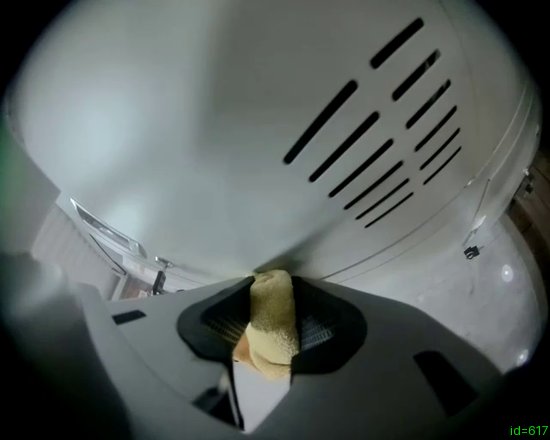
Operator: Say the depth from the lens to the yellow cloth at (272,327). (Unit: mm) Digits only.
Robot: 80
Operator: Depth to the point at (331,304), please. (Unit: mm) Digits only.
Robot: 60
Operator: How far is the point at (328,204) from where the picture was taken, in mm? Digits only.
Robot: 52
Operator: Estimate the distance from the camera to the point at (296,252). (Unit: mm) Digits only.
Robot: 79
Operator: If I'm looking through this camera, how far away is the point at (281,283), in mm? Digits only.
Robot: 95
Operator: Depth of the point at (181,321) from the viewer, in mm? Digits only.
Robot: 41
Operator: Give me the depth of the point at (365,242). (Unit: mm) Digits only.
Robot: 72
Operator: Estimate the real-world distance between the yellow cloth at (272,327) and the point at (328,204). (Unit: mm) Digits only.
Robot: 97
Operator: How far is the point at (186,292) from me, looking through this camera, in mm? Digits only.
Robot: 64
